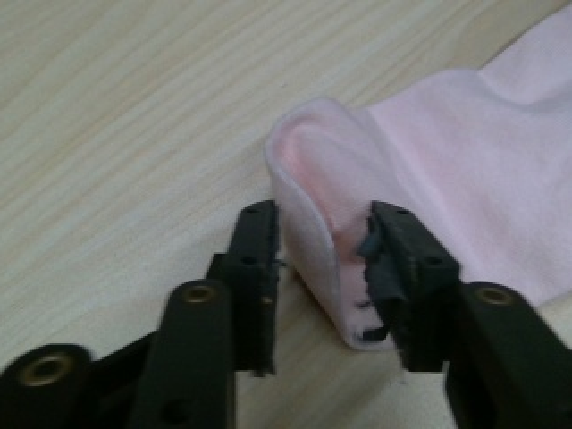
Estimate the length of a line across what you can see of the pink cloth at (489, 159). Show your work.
Physical span ≈ 8.3 cm
Edges: (456, 70), (543, 301)
Span in pixels = √((543 − 456)² + (301 − 70)²) = 247 px
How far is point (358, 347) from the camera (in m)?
0.109
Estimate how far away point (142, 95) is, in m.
0.143
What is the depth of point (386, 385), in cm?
11.1
